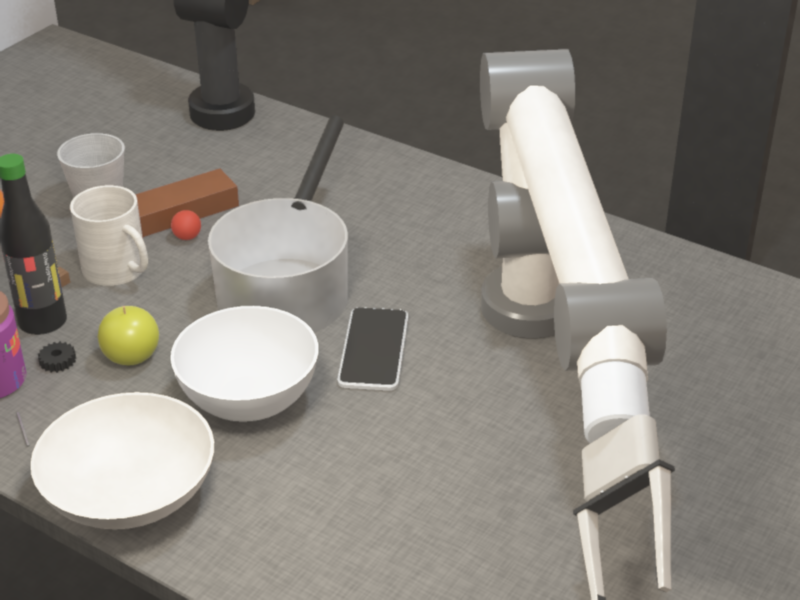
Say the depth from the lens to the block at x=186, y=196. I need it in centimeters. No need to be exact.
188 centimeters
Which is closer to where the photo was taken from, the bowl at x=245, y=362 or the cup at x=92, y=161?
The bowl
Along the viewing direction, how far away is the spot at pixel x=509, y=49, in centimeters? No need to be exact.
376 centimeters
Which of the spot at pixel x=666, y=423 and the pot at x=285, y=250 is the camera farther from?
The pot at x=285, y=250
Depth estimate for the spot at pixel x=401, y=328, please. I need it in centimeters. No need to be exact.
169 centimeters
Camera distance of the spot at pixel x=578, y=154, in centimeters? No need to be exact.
156 centimeters
